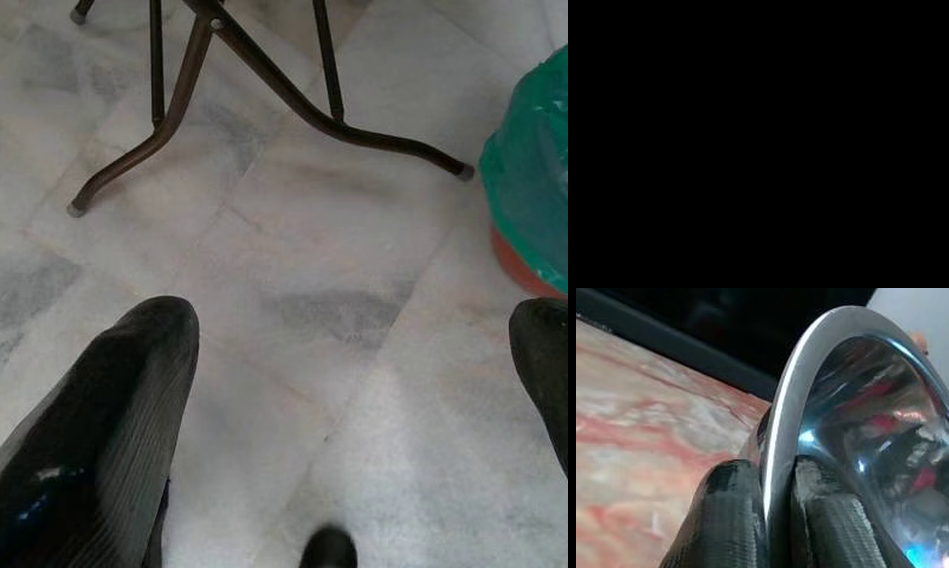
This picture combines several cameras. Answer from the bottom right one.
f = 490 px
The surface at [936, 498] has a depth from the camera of 20.4 cm.
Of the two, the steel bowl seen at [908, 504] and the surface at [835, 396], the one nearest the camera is the surface at [835, 396].
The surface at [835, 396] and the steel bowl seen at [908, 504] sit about 6.6 cm from each other.
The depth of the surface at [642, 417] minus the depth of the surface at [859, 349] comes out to 44.4 cm.
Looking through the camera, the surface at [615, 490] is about 41.5 cm away.
